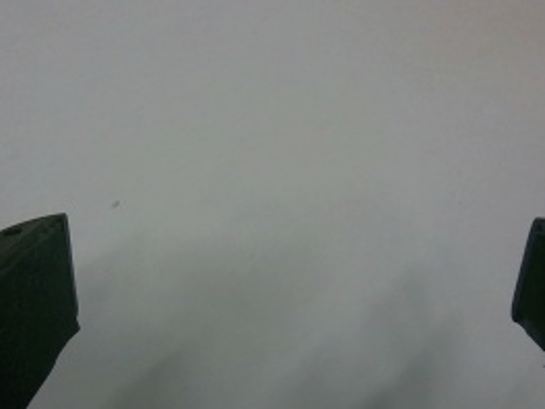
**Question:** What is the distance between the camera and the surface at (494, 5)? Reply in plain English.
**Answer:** The estimated depth of the surface at (494, 5) from the camera is 11 in.

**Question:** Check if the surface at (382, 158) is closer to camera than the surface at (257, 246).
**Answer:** Nope

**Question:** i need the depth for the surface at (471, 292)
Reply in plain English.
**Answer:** The image puts the surface at (471, 292) at a depth of 6 in.

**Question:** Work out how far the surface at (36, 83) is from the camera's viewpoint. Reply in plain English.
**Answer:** Along the camera's viewing axis, the surface at (36, 83) is 7 in out.

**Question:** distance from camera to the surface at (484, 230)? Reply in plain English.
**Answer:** From where the picture was taken, the surface at (484, 230) is about 7 in away.

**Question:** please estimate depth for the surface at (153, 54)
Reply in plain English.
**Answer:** The z-distance from the camera to the surface at (153, 54) is 8 in.

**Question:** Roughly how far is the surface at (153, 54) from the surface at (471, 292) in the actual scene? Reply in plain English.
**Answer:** The 3D distance between the surface at (153, 54) and the surface at (471, 292) comes to 6 in.

